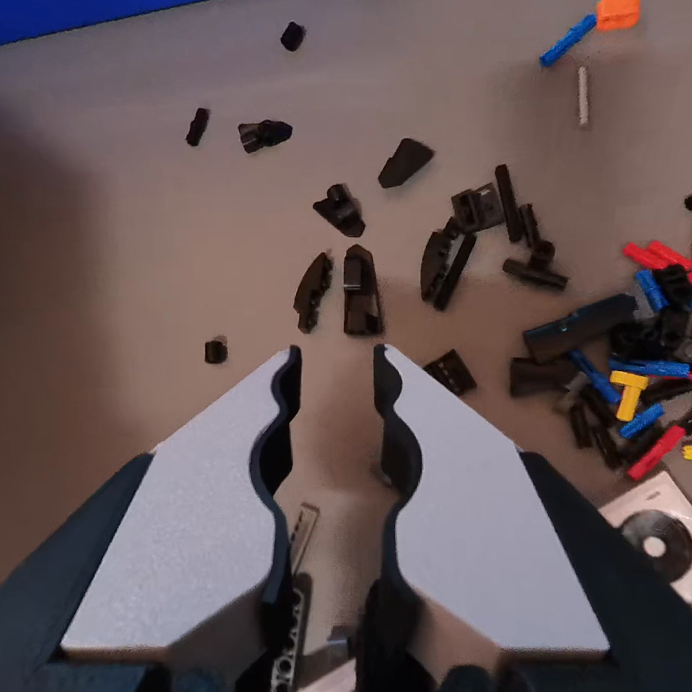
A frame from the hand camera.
the point at 614,398 depth (from camera) (m): 0.180
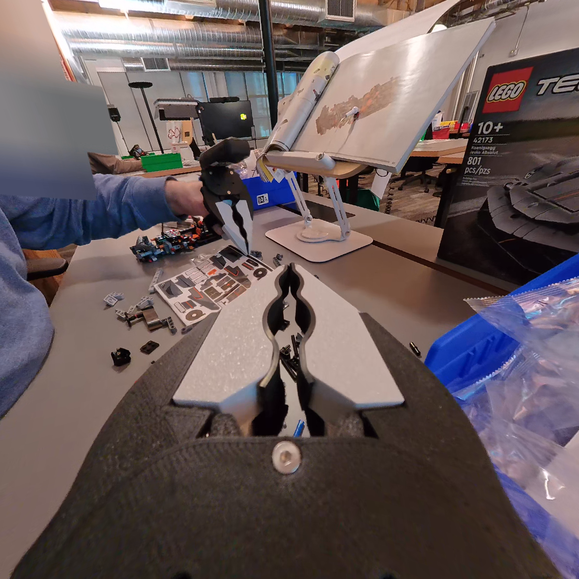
the point at 381,334 depth (from camera) (m): 0.085
